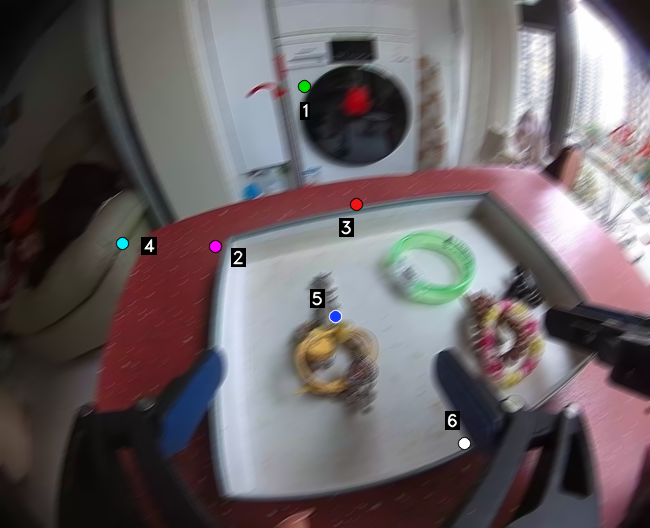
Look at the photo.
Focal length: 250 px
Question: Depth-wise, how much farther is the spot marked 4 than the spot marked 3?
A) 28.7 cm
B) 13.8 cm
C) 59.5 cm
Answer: A) 28.7 cm

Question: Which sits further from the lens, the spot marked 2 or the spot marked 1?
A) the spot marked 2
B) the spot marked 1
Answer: B) the spot marked 1

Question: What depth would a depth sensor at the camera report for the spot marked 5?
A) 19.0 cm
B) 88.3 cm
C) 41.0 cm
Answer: A) 19.0 cm

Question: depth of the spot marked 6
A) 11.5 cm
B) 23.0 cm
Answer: A) 11.5 cm

